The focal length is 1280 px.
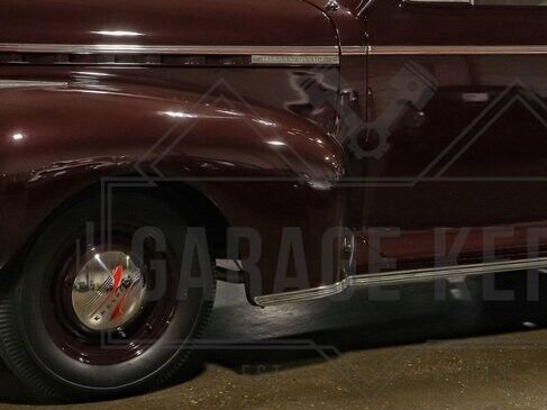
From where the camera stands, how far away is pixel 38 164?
394 centimetres

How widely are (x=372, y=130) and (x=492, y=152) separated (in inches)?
20.1

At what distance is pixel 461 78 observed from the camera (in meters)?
4.66

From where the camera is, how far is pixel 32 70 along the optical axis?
4.28 metres

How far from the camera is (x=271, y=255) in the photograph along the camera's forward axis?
171 inches

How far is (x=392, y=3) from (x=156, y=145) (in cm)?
107

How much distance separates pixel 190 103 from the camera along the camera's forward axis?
4.25m

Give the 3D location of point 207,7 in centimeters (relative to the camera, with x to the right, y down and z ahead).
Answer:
(-23, -69, 448)

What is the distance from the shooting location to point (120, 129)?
13.3 feet

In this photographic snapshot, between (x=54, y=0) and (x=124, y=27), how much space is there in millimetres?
261

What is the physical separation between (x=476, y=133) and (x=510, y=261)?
20.6 inches

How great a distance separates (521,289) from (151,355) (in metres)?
2.04

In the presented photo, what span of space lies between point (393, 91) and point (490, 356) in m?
1.10

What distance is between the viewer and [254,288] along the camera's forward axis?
14.4ft

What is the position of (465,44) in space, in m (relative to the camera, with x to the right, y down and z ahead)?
(0.71, -0.59, 4.67)

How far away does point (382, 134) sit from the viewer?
461 cm

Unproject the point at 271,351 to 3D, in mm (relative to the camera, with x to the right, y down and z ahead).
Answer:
(-7, 551, 4902)

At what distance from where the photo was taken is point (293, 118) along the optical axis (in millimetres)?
4423
